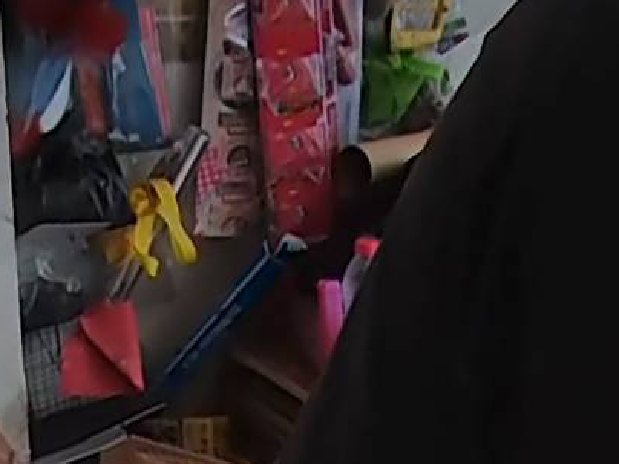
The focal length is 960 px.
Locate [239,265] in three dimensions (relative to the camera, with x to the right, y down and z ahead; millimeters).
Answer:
(-118, 57, 1624)

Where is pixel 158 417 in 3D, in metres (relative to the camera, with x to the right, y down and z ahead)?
(-0.224, 0.275, 1.423)

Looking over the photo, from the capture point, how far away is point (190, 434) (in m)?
1.462

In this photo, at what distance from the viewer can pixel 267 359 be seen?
1.530m

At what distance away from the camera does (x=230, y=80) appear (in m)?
1.427

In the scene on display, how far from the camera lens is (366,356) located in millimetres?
340

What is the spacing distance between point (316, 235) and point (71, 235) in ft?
1.280

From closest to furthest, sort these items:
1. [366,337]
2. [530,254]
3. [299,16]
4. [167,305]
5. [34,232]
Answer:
[530,254], [366,337], [34,232], [299,16], [167,305]

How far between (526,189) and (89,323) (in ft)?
3.968

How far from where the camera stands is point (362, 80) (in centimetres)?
157.7

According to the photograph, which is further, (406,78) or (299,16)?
(406,78)

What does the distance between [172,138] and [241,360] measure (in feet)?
1.205

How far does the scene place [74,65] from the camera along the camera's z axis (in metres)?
1.243

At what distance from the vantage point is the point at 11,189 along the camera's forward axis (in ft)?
4.096

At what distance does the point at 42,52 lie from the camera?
1168 mm

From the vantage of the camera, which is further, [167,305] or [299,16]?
[167,305]

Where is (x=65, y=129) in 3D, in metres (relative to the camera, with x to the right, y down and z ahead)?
(-0.333, -0.140, 1.297)

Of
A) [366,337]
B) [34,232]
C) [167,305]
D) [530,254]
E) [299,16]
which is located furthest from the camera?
[167,305]

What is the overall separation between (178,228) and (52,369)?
0.291m

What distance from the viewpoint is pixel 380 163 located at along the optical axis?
1.453 metres

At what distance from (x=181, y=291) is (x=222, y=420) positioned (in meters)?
0.223

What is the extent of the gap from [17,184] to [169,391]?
43.1 centimetres
